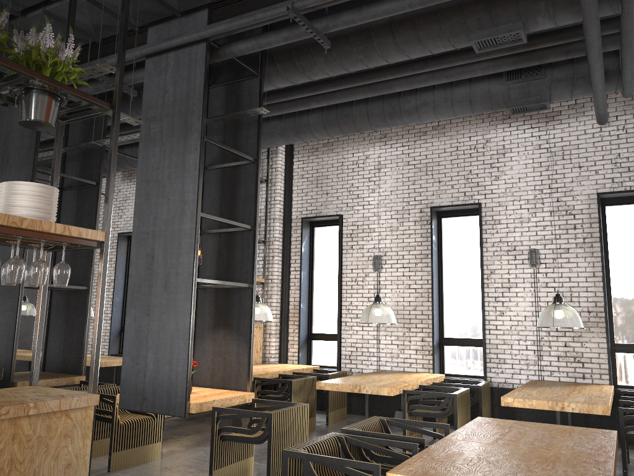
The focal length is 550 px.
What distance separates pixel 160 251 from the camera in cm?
531

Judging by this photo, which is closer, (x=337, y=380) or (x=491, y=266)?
(x=337, y=380)

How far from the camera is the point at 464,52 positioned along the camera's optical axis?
6.40 metres

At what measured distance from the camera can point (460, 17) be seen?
17.5 ft

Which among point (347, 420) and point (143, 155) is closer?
point (143, 155)

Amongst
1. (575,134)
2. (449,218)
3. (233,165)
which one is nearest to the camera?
(233,165)

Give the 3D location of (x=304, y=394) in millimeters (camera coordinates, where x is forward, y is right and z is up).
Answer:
(7470, -164, -2280)

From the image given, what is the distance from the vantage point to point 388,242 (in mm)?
9185

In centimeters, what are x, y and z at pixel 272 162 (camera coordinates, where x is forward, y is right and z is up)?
(1027, -84, 121)

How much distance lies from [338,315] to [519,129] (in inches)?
164

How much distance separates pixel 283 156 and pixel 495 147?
384 cm

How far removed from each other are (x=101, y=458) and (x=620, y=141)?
7.76 meters

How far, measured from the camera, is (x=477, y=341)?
845 centimetres

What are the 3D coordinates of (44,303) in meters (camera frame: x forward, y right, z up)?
(3.72, -1.85, -0.52)

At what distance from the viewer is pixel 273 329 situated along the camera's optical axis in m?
9.69

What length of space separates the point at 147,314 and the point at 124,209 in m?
7.78

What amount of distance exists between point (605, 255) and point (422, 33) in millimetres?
4440

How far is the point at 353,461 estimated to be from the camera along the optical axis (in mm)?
3123

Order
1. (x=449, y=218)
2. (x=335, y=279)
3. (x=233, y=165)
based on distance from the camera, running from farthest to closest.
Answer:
(x=335, y=279)
(x=449, y=218)
(x=233, y=165)

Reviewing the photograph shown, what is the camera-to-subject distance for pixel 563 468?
115 inches

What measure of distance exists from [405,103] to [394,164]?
74.1 inches

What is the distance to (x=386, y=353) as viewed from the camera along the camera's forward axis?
8.91m

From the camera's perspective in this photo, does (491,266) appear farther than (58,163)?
Yes
